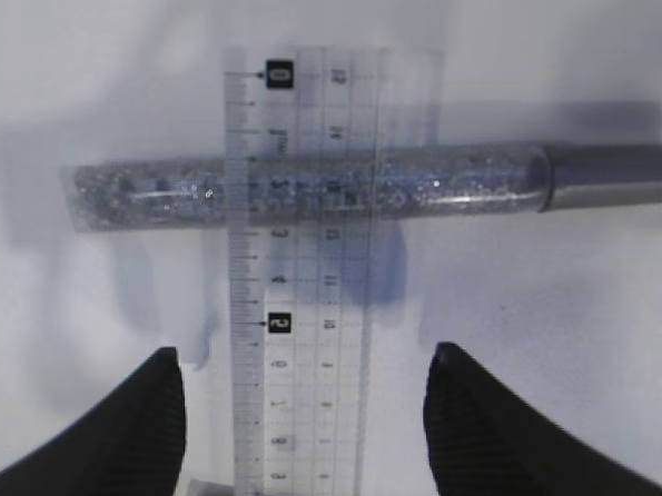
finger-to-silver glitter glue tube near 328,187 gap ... 0.039m
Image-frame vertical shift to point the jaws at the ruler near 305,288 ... up
